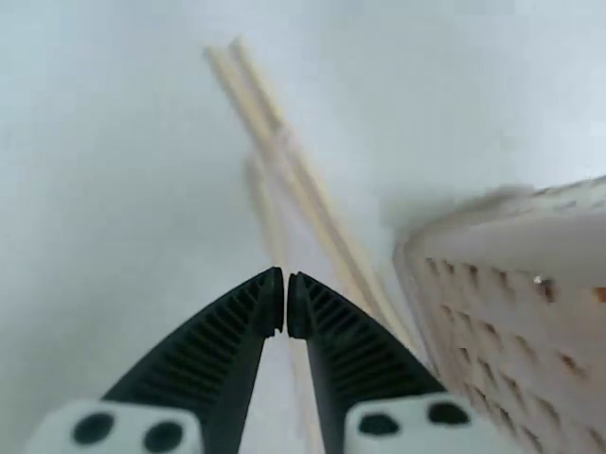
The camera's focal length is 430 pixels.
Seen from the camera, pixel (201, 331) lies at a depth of 4.1 in.
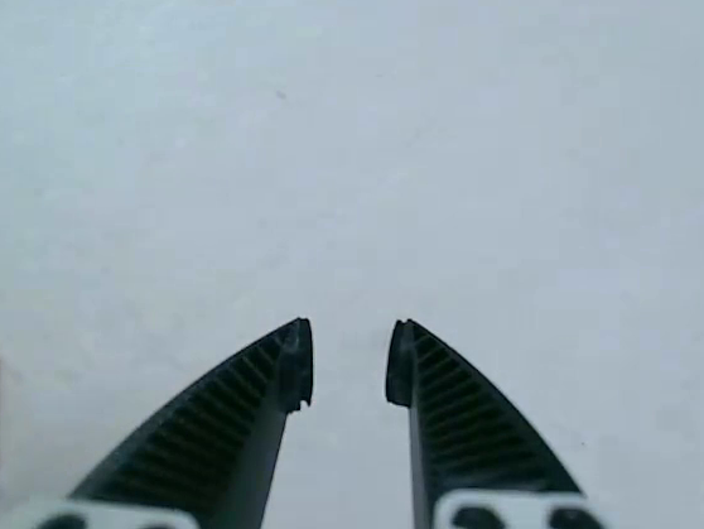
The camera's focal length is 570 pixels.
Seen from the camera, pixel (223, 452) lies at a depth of 3.7 in.
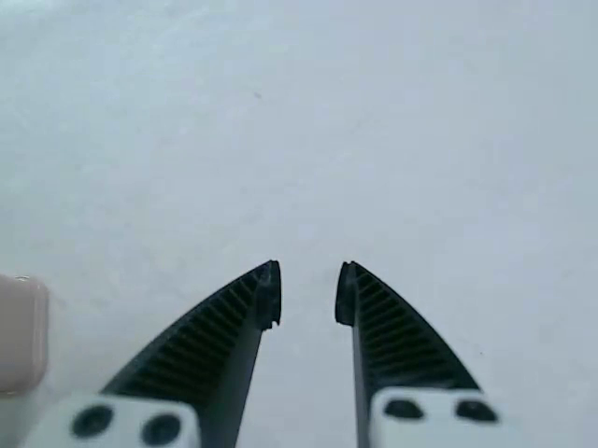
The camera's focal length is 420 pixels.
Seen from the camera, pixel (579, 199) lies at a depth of 10.8 in.
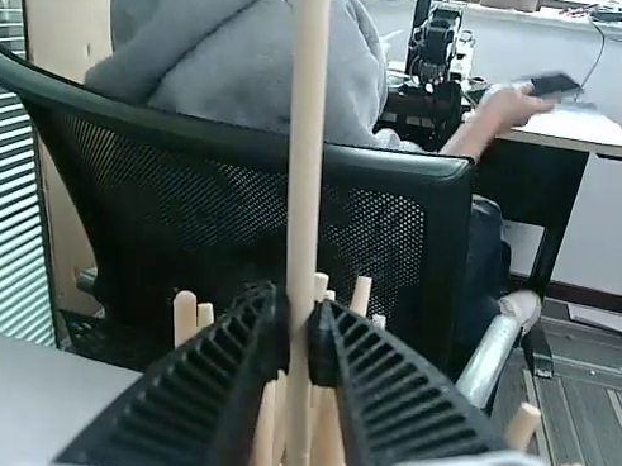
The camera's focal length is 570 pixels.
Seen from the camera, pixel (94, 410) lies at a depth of 14.6 in.
